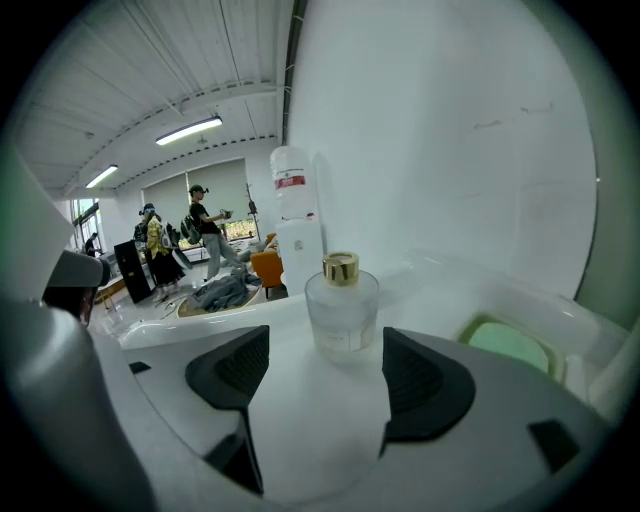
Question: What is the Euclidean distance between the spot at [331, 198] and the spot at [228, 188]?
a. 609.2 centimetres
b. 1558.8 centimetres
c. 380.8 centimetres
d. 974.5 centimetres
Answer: c

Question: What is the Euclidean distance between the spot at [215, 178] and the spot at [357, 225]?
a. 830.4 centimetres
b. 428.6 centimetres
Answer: b

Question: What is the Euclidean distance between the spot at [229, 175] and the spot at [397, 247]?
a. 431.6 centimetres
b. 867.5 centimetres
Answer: a

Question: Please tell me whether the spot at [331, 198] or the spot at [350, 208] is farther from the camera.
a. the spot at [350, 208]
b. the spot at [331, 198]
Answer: b

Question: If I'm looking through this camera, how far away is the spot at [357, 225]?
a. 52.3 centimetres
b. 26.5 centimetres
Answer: a

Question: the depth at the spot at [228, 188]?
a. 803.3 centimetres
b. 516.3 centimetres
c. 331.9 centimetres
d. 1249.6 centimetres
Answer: c

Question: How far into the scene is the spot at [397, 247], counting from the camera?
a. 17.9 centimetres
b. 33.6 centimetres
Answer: b

